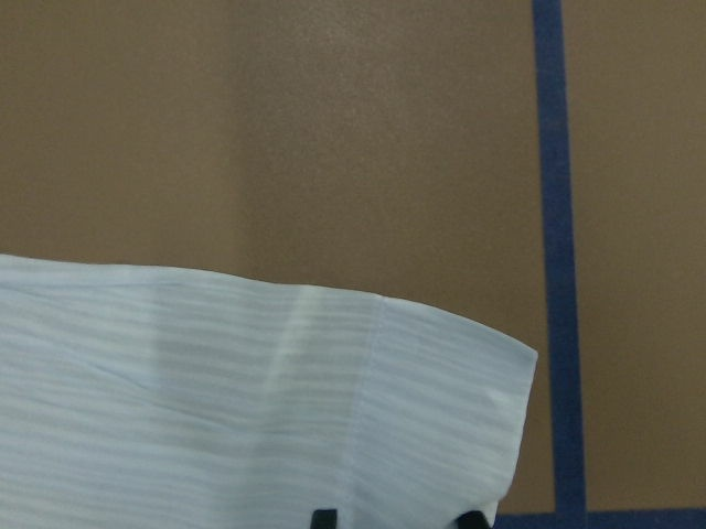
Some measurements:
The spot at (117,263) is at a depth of 17cm.
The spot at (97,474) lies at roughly 16cm from the camera.
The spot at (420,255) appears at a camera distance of 17cm.
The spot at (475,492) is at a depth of 16cm.
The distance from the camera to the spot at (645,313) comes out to 17cm.
